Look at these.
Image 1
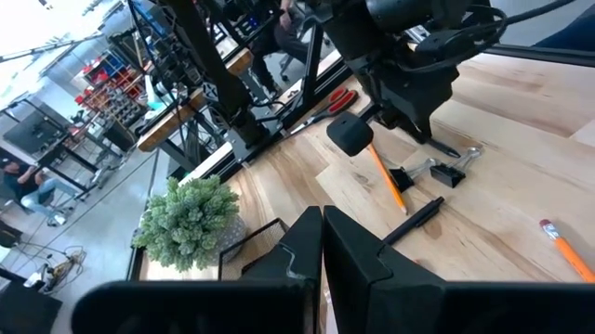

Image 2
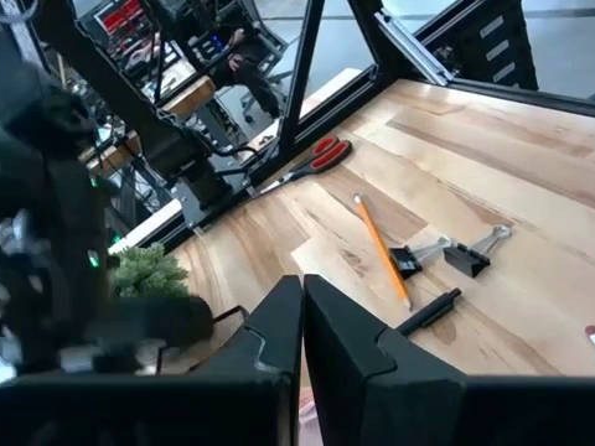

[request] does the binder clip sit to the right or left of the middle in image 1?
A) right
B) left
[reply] A
